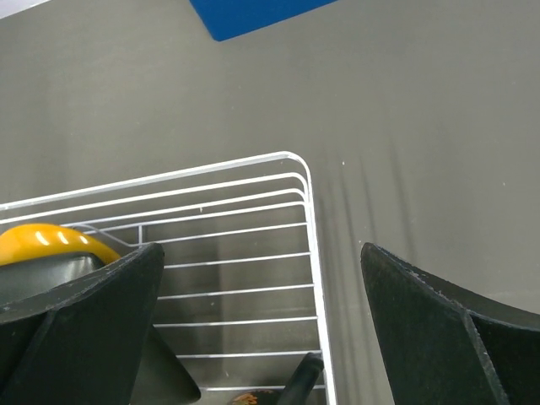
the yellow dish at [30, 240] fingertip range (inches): 10
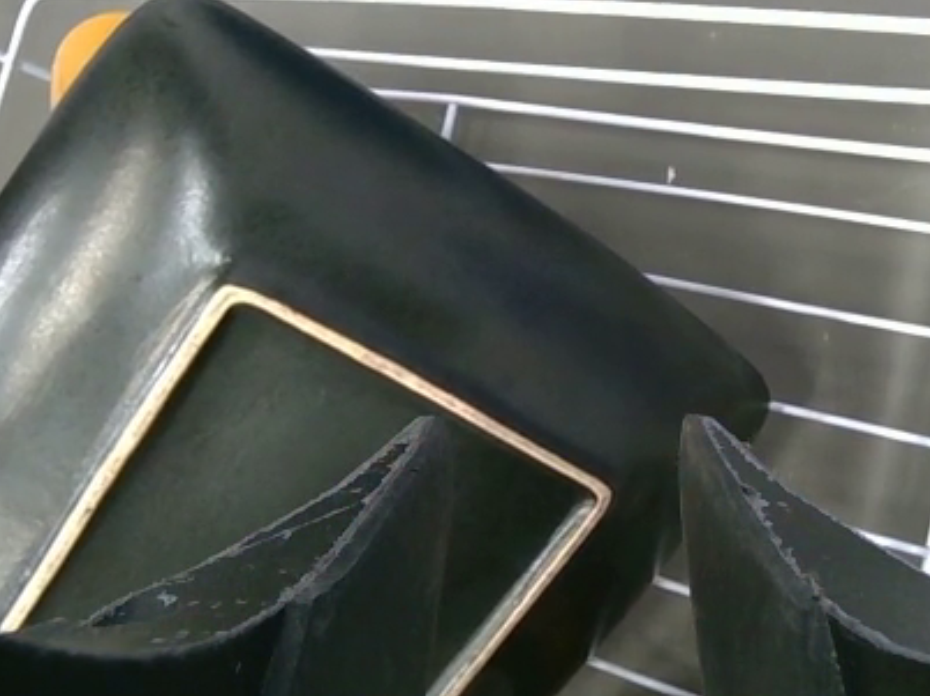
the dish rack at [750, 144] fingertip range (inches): 7
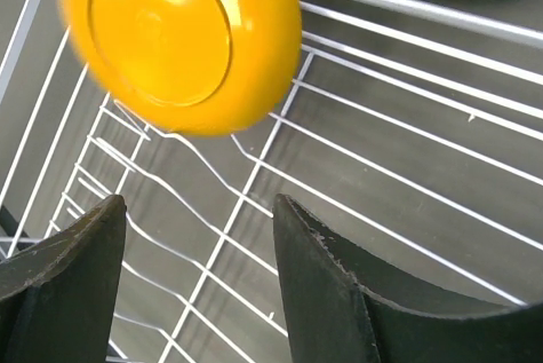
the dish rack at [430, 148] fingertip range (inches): 7
